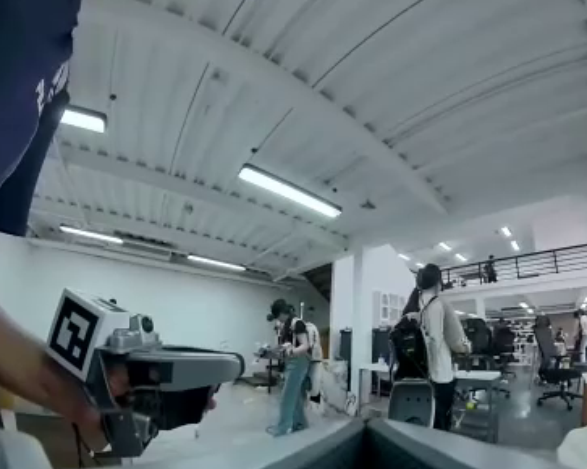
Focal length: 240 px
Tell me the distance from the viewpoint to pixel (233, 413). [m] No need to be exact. Approximately 3.0 metres
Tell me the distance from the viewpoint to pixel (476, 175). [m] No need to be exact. Approximately 2.2 metres
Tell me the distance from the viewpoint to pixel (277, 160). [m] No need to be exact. Approximately 2.7 metres
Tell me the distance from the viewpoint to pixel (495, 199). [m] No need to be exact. Approximately 2.3 metres
